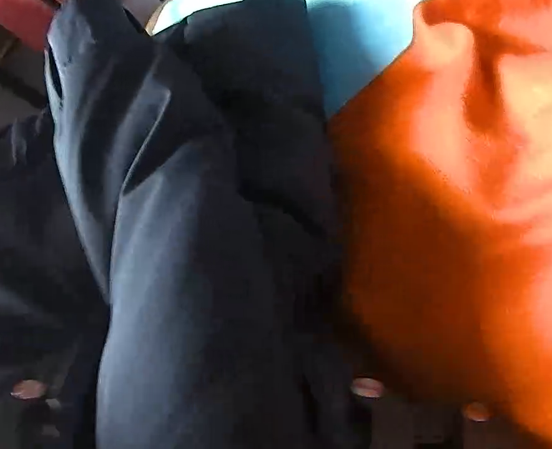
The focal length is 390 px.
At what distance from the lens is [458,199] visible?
0.10m

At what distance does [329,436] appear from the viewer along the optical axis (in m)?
0.07

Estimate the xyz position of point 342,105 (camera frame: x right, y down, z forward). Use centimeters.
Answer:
(2.7, -4.6, 14.5)

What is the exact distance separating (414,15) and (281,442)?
5.96 inches

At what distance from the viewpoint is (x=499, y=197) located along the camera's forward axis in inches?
3.72

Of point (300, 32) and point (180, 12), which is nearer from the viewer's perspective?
point (300, 32)

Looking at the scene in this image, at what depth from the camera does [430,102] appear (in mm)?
120

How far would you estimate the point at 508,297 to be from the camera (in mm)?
86

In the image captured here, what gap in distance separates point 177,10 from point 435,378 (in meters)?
0.26

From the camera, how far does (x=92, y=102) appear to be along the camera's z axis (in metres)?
0.10

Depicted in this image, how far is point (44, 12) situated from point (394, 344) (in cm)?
171.0

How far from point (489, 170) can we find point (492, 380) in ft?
0.19

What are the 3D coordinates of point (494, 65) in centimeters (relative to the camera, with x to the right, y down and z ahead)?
(8.1, -5.4, 11.2)

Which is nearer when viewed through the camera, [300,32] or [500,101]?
[500,101]

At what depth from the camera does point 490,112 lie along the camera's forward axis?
4.17 inches

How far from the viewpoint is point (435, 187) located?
0.11 metres

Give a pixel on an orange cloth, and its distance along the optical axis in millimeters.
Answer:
(527, 221), 86 millimeters

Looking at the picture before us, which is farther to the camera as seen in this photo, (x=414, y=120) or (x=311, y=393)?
(x=414, y=120)
